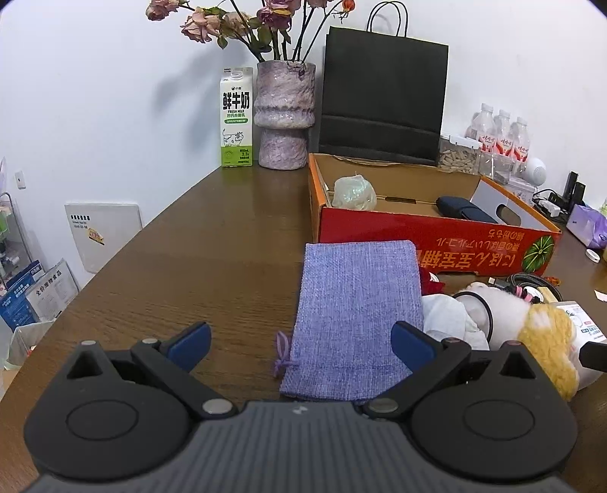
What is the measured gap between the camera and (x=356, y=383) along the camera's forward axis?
162 mm

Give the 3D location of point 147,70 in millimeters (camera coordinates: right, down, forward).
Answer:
(-436, -520, 591)

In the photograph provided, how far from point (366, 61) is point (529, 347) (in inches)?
21.96

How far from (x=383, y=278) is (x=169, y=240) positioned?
0.259 m

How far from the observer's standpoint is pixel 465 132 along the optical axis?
0.597 metres

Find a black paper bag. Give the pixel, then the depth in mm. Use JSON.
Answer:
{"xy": [383, 99], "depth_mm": 500}

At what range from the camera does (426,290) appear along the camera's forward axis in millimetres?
224

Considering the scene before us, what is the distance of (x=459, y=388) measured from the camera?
6.0 cm

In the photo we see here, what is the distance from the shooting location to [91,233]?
0.894m

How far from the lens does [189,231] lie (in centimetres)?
35.2

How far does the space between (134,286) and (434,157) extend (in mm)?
592

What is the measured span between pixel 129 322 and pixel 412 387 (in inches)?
9.14

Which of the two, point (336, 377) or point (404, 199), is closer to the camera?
point (336, 377)

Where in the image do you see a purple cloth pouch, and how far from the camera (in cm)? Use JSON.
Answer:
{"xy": [357, 319], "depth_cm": 19.8}

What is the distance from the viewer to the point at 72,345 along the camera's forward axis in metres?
0.176

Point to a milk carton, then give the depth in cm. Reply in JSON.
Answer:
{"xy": [236, 118], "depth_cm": 56.5}

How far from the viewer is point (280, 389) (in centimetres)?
16.6

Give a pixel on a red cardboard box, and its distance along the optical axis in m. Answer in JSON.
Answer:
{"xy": [436, 243], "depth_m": 0.261}

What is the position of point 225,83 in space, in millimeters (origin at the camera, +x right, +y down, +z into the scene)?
(-164, -368, 519)

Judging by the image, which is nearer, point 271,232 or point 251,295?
point 251,295

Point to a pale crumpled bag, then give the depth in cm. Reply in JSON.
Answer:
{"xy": [355, 193], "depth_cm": 36.9}

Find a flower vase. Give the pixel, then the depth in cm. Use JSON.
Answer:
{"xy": [285, 118], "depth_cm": 52.9}

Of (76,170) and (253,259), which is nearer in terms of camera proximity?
(253,259)
